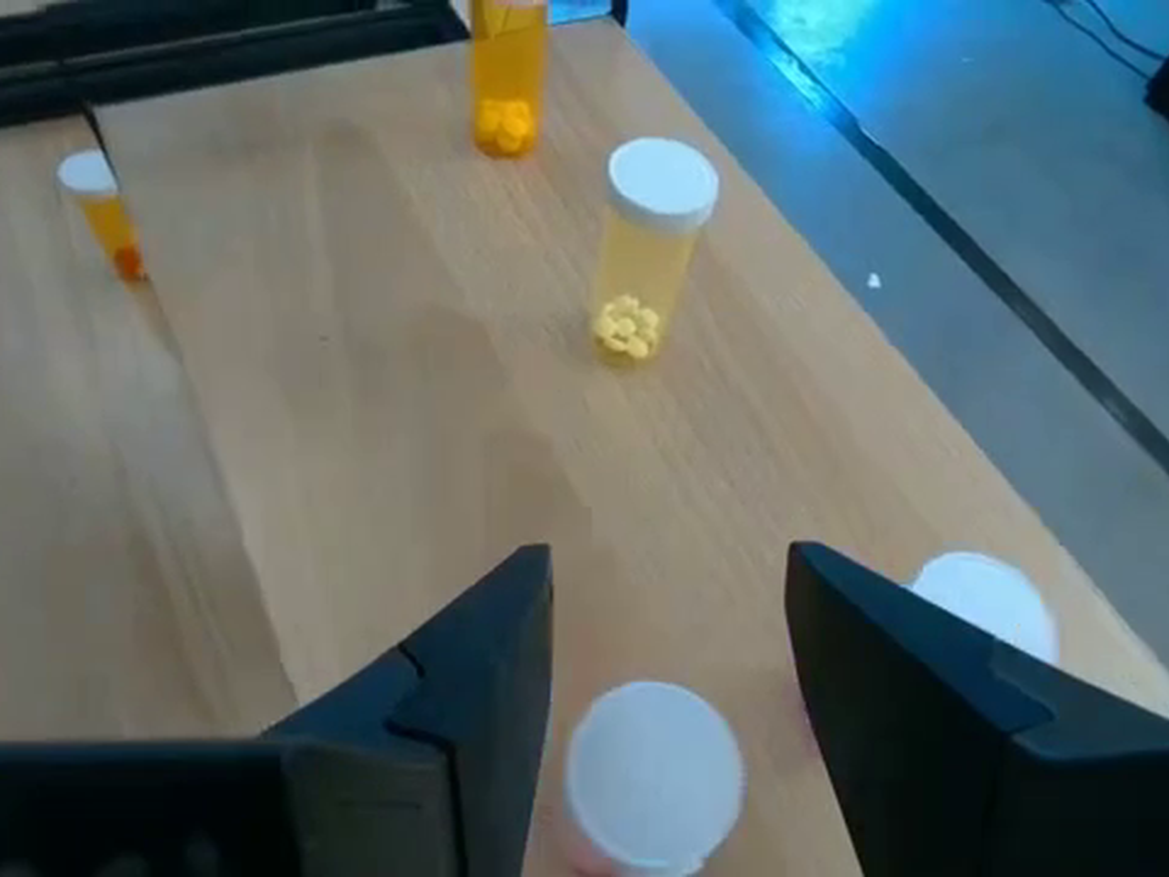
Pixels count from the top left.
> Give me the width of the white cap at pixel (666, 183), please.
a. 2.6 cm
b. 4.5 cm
a. 2.6 cm
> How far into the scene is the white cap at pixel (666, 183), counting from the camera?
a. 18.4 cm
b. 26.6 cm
a. 18.4 cm
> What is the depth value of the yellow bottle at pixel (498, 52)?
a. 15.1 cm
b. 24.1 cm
b. 24.1 cm
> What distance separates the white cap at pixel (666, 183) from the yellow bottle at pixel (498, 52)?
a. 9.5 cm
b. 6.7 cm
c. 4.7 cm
a. 9.5 cm
